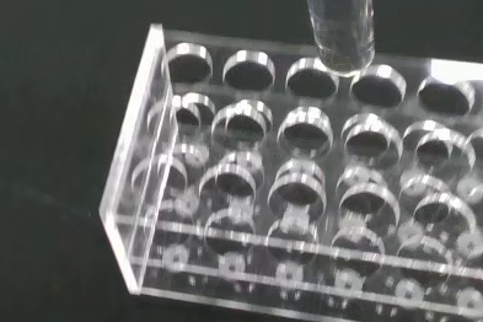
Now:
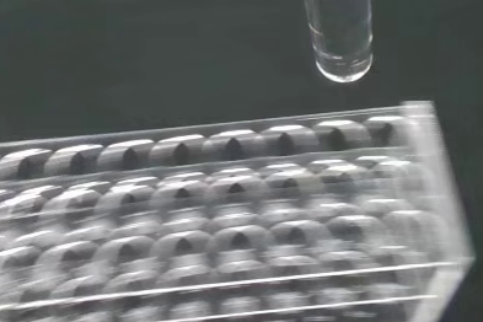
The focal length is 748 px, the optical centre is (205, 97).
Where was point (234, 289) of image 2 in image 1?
out of view
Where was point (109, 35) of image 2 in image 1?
out of view
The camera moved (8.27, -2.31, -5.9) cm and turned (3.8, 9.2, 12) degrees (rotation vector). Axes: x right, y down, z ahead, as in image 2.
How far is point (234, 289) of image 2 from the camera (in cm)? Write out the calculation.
Same point in image 1: out of view, so can't triangulate
Depth by eye ≈ 37.4 cm
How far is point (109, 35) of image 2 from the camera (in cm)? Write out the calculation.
Same point in image 1: out of view, so can't triangulate
Depth by eye ≈ 48.3 cm
